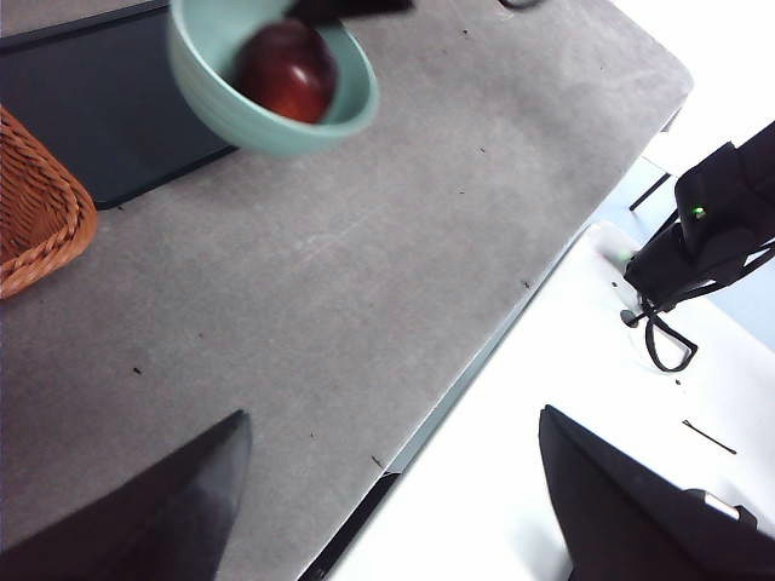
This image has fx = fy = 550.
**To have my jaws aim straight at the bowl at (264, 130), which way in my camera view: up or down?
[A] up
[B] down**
A

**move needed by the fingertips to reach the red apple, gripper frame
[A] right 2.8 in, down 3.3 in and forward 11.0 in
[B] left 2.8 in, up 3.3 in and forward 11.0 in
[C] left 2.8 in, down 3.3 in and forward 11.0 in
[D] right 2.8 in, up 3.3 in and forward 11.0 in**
B

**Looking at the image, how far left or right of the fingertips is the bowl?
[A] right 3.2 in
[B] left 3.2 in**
B

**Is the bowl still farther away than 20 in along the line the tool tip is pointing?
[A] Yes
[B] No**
B

